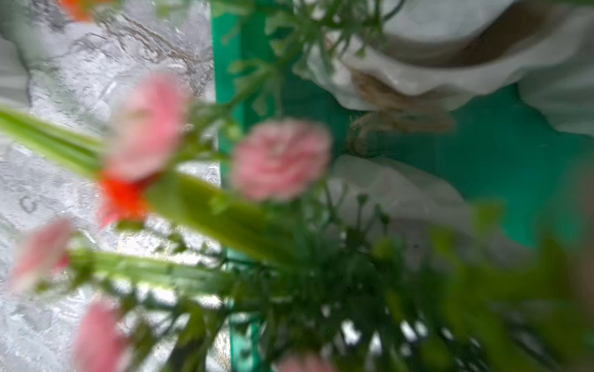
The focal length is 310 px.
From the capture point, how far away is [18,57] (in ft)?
0.576

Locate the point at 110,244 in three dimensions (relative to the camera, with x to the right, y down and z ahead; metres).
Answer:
(-0.124, 0.036, 0.191)

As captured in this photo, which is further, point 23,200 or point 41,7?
point 23,200

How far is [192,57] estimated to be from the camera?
0.171 meters

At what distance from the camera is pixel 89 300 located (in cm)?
19.6

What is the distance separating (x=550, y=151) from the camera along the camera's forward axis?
0.565ft

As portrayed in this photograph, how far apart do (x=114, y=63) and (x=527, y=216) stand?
244mm

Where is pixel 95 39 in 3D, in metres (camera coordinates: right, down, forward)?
(-0.128, -0.087, 0.172)

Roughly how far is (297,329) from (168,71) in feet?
0.521

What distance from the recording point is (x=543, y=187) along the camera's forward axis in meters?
0.175

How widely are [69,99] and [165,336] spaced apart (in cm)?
18.7

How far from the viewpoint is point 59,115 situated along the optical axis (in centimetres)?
18.0

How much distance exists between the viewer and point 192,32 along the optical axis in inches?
6.64

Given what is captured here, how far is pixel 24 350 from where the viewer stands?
20.7cm

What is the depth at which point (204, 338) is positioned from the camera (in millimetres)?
66

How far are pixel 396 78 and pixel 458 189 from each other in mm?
93

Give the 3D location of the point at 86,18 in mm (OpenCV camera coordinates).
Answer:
(-134, -100, 170)

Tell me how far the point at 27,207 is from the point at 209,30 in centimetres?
17.2

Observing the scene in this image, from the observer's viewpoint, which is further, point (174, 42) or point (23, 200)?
point (23, 200)

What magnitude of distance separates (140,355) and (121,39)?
0.180 metres
